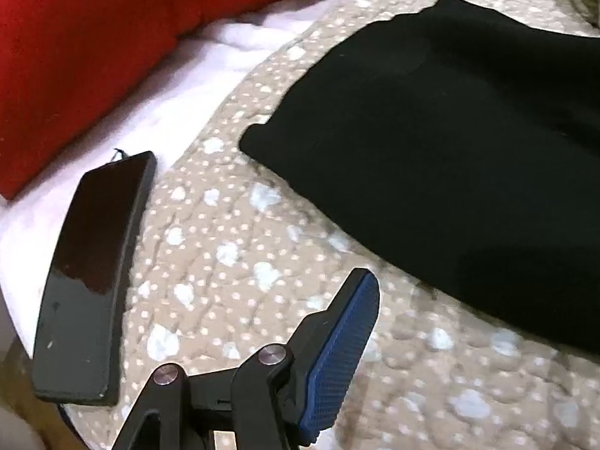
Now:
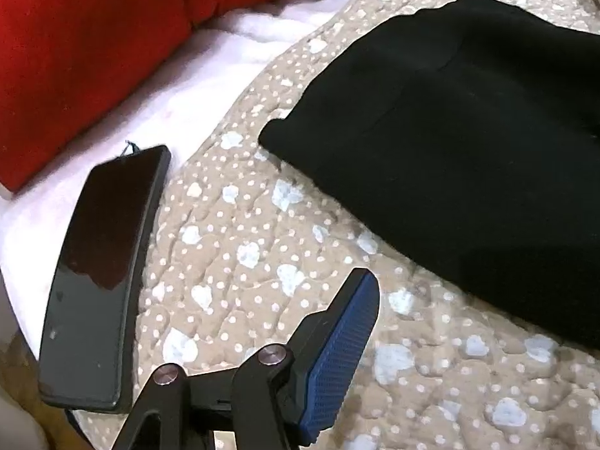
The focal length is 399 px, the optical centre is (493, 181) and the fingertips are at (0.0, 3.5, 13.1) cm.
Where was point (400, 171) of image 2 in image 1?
[370, 172]
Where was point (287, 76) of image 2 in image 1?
[267, 83]
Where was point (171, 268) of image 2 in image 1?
[156, 267]
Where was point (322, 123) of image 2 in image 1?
[300, 128]
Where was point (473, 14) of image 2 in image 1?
[449, 18]
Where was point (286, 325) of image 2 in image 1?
[262, 320]
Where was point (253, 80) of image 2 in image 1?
[235, 88]
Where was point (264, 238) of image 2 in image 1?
[243, 238]
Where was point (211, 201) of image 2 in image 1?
[194, 203]
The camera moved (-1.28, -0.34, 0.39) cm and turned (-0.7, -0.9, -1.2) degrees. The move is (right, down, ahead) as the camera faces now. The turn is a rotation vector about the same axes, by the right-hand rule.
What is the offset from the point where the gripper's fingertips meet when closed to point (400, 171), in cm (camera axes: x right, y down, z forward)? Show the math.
Same point in image 1: (370, 172)
Lens distortion: too large to triangulate
Depth by eye ≈ 18.3 cm
Right of the camera = (x - centre x) · depth / focal length = (400 - 493) · 18.3 / 399 = -4.3 cm
Down from the camera = (y - centre y) · depth / focal length = (171 - 181) · 18.3 / 399 = -0.5 cm
Offset = (right, down, depth) - fingertips = (-4.3, -0.5, 18.3) - (0.0, 3.5, 13.1) = (-4.3, -4.0, 5.2) cm
Would the fingertips close on that exact spot? no
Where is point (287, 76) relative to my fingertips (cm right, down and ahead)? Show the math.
Same point in image 1: (267, 83)
Lens distortion: too large to triangulate
Depth by eye ≈ 22.9 cm
Right of the camera ≈ -13.4 cm
Down from the camera ≈ -6.9 cm
Offset = (right, down, depth) - fingertips = (-13.4, -6.9, 22.9) - (0.0, 3.5, 13.1) = (-13.4, -10.4, 9.8) cm
Would the fingertips close on that exact spot? no
